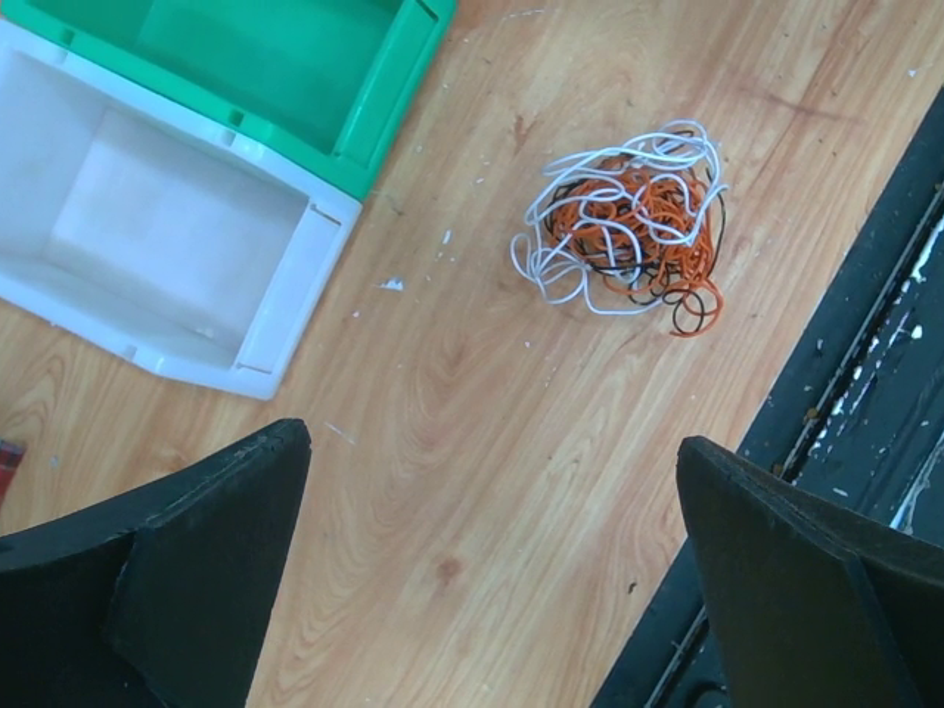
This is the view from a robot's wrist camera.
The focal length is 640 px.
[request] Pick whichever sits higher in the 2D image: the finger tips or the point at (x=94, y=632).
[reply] the finger tips
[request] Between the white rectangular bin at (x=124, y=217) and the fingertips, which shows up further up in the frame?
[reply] the white rectangular bin at (x=124, y=217)
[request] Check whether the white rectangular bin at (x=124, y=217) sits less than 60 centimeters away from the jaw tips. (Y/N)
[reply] Y
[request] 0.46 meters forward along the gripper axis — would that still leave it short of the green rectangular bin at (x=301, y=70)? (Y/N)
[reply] N
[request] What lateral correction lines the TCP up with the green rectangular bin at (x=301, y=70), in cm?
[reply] left by 11.7 centimeters
